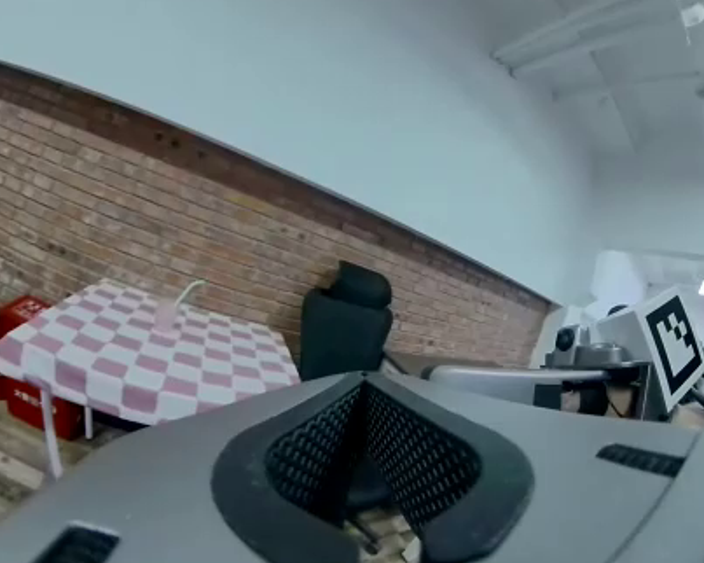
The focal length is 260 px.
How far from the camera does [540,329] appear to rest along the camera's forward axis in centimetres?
227.0

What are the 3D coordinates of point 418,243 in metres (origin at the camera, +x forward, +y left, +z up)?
(1.441, -0.374, 0.207)

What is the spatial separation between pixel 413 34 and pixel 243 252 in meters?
1.404

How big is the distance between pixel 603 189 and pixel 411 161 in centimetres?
239.0

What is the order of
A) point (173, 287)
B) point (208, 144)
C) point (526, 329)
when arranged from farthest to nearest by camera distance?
1. point (526, 329)
2. point (173, 287)
3. point (208, 144)

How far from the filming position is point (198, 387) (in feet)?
2.018

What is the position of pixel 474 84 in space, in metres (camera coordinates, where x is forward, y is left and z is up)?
(1.208, -0.732, 1.153)

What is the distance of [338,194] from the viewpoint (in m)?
1.080

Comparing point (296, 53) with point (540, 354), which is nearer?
point (296, 53)

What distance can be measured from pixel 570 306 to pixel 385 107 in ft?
8.049

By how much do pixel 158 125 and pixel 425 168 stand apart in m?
1.231

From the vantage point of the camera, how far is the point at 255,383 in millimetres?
741

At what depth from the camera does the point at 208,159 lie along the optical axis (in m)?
0.945

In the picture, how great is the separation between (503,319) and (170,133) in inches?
95.27

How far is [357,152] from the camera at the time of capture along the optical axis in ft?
3.430

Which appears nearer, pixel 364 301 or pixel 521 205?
pixel 364 301

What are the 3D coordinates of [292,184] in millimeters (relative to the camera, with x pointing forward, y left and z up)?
(1104, 268, 426)

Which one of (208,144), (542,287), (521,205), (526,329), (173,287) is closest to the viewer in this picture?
(208,144)

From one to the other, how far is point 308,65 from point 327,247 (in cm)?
81.9

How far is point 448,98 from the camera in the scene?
1.160m

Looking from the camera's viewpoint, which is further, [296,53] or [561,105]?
[561,105]

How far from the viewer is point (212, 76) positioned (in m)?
0.747

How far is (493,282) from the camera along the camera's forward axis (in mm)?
1787
